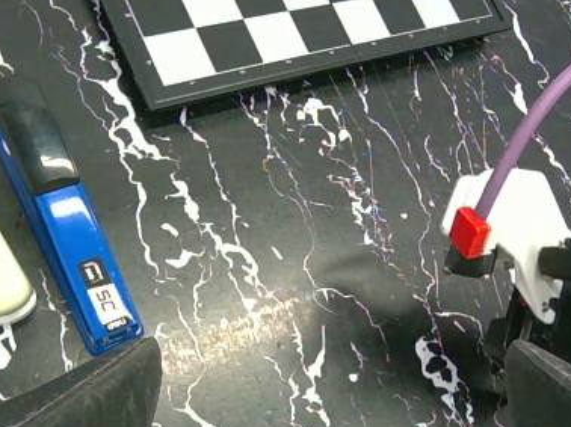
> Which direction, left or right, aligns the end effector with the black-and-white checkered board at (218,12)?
Left.
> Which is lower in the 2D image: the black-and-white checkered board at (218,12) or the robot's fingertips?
The robot's fingertips.
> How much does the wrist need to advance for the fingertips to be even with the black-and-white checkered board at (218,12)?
Approximately 31.5 cm.
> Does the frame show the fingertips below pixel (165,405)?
No.
